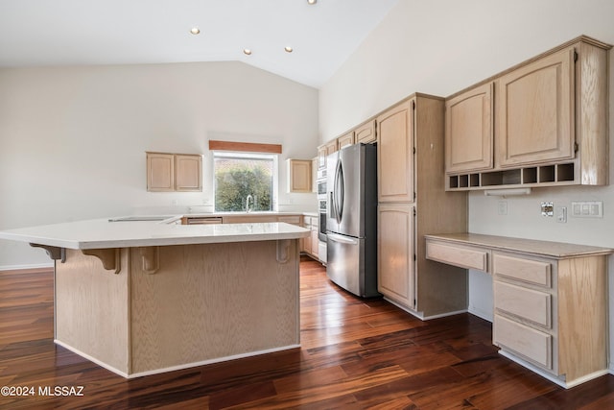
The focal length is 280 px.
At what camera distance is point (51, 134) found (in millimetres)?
4676

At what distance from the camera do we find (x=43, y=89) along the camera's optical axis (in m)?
4.64

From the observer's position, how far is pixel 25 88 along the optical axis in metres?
4.56

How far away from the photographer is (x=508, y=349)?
1900 mm

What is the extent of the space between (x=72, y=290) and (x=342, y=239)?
8.25 ft

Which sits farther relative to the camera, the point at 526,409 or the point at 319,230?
the point at 319,230

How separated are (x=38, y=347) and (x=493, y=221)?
3.79m

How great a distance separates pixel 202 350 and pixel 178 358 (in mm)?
149

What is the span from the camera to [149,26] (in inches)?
158

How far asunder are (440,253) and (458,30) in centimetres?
218

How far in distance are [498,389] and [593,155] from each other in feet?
4.92

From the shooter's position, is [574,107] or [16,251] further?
[16,251]

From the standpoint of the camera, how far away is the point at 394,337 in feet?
7.44

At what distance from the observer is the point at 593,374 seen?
172 centimetres

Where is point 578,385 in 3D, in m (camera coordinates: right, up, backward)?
(1.60, -1.06, -1.66)

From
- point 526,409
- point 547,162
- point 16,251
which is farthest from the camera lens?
point 16,251

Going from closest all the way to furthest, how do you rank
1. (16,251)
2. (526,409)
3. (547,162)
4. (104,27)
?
(526,409) → (547,162) → (104,27) → (16,251)

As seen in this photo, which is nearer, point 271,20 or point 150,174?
point 271,20

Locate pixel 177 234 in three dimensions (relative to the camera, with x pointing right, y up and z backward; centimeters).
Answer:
(-79, -18, -171)

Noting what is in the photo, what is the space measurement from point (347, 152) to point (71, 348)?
3025 mm

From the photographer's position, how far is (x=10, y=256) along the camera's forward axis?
4.56m

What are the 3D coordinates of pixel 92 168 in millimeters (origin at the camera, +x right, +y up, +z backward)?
(-3692, 628, -4859)

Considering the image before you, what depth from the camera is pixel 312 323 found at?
8.36 feet
